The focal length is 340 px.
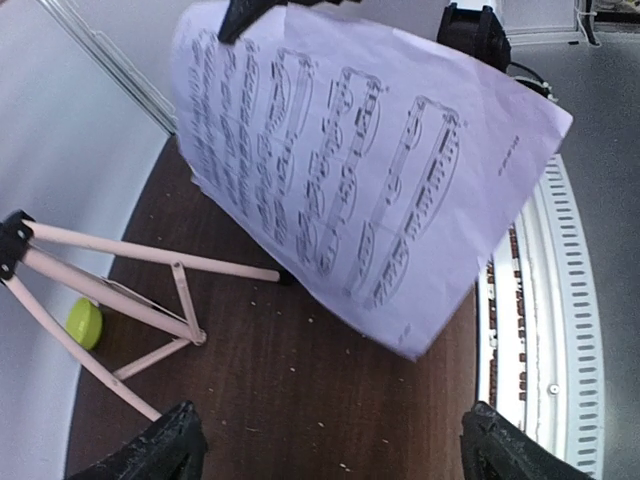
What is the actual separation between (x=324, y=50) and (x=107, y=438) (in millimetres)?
627

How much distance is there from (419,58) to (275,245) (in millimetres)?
183

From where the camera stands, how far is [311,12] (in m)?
0.155

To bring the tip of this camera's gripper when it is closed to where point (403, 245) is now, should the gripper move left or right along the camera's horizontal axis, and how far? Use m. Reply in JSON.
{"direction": "right", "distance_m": 0.043}

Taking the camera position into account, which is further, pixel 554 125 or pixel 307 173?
pixel 307 173

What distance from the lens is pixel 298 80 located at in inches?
7.11

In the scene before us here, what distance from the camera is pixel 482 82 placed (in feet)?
0.426

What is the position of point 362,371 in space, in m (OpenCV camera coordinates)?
(0.035, 0.127, 0.336)

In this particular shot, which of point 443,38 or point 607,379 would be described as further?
point 443,38

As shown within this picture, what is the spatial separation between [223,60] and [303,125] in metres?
0.083

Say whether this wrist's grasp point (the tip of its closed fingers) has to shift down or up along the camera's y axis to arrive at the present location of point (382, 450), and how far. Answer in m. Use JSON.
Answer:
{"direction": "down", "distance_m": 0.143}

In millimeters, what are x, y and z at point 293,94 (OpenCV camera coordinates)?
(-21, -93, 187)

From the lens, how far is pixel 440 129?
15.3cm

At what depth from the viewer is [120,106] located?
68.8 cm

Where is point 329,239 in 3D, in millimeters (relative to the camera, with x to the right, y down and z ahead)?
(1, -7, 228)

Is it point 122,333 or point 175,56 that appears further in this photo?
point 122,333

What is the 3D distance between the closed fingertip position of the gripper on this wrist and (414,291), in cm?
13.0

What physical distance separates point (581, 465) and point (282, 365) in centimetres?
33.6

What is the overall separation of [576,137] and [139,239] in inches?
30.93

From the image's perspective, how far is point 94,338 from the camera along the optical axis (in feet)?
1.699

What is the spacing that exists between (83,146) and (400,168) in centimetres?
75.8

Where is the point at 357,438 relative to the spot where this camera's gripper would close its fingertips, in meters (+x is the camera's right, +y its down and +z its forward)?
(0.028, 0.137, 0.211)

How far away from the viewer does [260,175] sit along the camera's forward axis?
23.7 cm

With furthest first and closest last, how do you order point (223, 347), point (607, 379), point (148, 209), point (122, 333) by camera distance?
point (148, 209) → point (122, 333) → point (223, 347) → point (607, 379)

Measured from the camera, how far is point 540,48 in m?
0.439

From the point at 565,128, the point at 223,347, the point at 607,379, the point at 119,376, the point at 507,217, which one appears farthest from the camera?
the point at 223,347

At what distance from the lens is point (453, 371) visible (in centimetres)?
29.9
